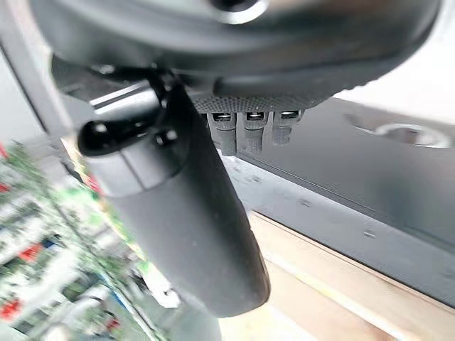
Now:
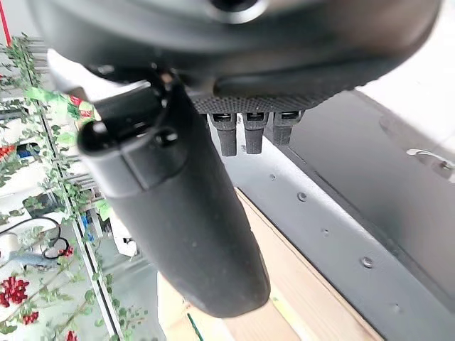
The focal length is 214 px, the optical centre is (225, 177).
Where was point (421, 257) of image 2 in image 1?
[409, 215]
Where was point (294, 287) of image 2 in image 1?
[328, 273]
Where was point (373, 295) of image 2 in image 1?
[386, 256]
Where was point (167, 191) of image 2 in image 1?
on the gripper
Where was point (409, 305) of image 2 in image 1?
[412, 254]
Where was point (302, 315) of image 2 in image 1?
[342, 292]
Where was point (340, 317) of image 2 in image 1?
[371, 282]
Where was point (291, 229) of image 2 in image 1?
[308, 229]
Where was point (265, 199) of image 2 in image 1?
[279, 213]
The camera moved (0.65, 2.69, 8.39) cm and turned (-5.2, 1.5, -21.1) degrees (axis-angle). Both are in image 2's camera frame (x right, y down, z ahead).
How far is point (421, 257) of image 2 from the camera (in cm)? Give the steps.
Match in image 1: (409, 215)
Lens distortion: small
Without the rotation = (409, 215) rotated by (5.2, -1.5, 21.1) degrees = (374, 255)
Shift in x = 374 - 421 = -47 px
Pixels from centre = 374 - 225 = 149 px
Depth = (focal length × move right - pixels from centre × move ahead) / shift = (214 × 0.65 - 149 × 8.39) / (-47) = (139.1 - 1250.11) / (-47) = -1111.01 / (-47) = 23.6 cm
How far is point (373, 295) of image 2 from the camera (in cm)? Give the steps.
Match in image 1: (386, 256)
Lens distortion: small
Without the rotation = (386, 256) rotated by (5.2, -1.5, 21.1) degrees = (338, 282)
Shift in x = 338 - 373 = -35 px
Pixels from centre = 338 - 225 = 113 px
Depth = (focal length × move right - pixels from centre × move ahead) / shift = (214 × 0.65 - 113 × 8.39) / (-35) = (139.1 - 948.07) / (-35) = -808.97 / (-35) = 23.1 cm
